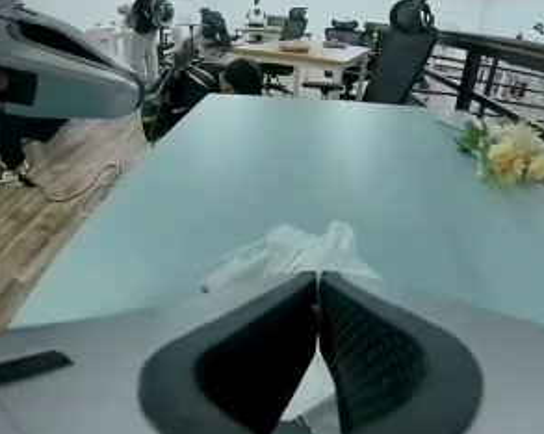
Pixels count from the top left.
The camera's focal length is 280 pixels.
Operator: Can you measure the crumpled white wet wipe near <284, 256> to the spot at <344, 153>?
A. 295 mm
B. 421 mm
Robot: A.
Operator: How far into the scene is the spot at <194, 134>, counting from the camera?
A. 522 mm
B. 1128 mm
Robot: A.
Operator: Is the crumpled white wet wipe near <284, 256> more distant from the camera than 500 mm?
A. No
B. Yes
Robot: A.
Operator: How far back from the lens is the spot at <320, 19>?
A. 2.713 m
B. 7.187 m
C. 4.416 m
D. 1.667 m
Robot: C.
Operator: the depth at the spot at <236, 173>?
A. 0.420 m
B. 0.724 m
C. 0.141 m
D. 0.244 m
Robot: A.
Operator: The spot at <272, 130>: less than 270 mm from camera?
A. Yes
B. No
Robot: B.
